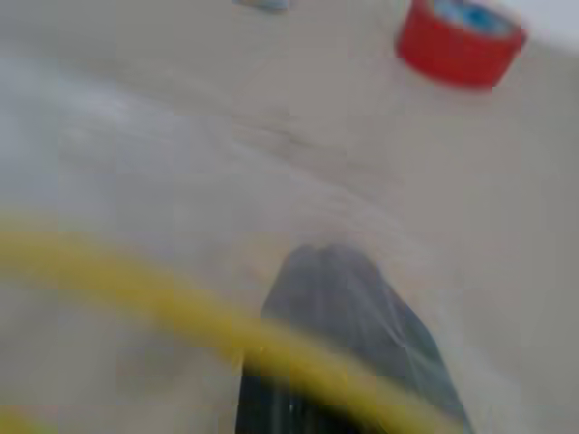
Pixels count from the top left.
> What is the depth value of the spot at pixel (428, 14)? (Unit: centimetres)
32 centimetres
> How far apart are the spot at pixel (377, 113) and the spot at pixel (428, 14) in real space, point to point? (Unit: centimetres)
12 centimetres
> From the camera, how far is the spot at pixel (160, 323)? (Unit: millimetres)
115 millimetres
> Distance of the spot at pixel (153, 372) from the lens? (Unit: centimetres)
10 centimetres
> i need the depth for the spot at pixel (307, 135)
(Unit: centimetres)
24 centimetres
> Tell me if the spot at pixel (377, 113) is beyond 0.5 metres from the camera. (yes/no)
no
